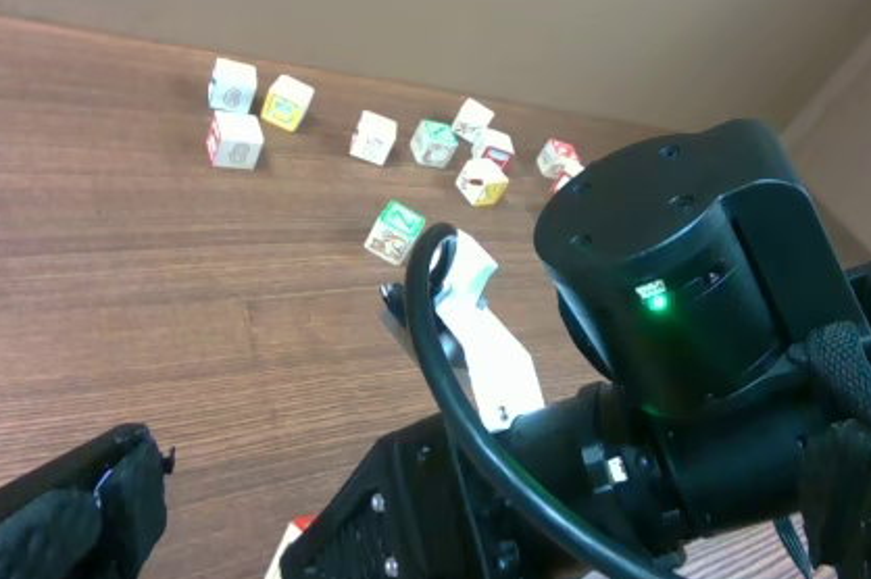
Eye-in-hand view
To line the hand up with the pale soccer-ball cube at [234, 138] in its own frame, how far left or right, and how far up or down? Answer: left 18.2 centimetres, then down 8.4 centimetres
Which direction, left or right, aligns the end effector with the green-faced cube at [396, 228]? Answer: left
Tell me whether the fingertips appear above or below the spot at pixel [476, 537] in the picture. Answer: above
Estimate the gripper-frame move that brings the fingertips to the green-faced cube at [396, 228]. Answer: left 6.9 centimetres, then down 14.5 centimetres, then forward 36.1 centimetres
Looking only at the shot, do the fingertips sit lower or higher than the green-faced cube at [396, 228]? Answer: lower
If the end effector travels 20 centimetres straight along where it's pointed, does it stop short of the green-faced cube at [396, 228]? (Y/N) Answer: Y
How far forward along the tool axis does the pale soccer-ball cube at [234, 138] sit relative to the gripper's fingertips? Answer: approx. 38.0 centimetres
